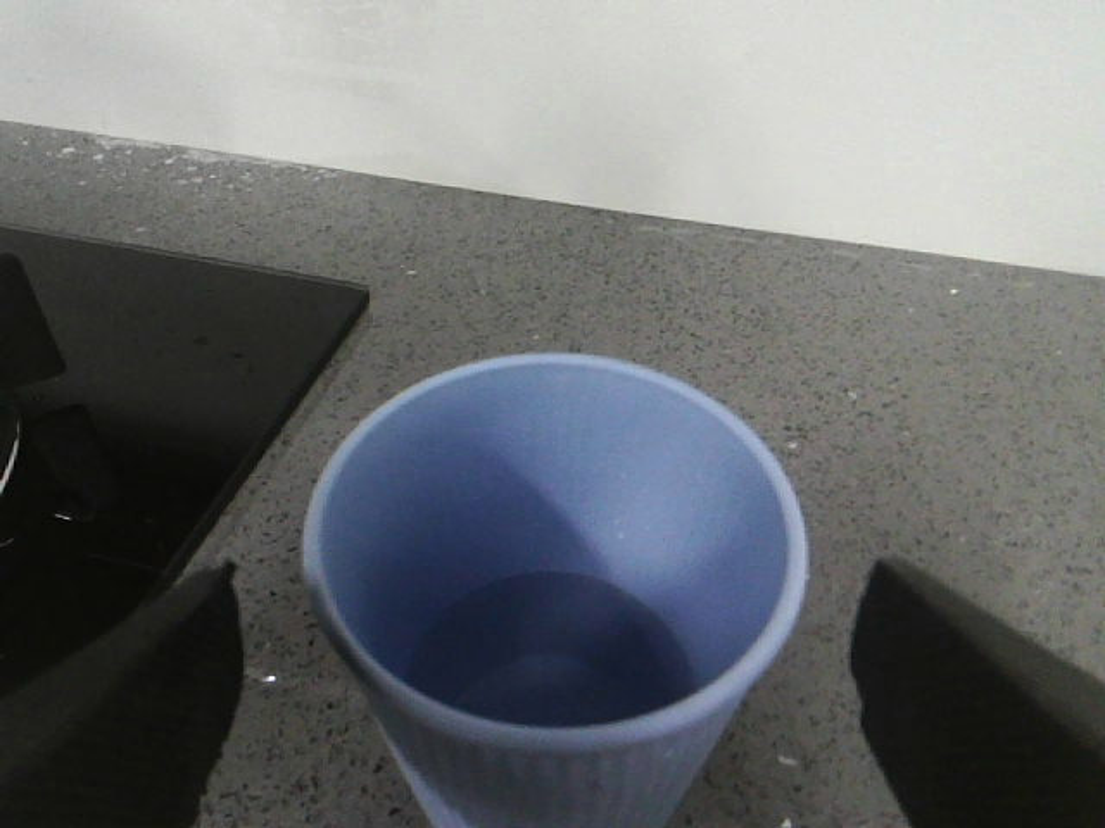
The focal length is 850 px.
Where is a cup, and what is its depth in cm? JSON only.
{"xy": [555, 547], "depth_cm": 20.7}
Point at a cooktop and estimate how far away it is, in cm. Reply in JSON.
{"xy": [178, 363], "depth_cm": 32.4}
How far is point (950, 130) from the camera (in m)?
0.364
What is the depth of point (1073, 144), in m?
0.358
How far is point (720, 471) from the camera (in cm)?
17.2
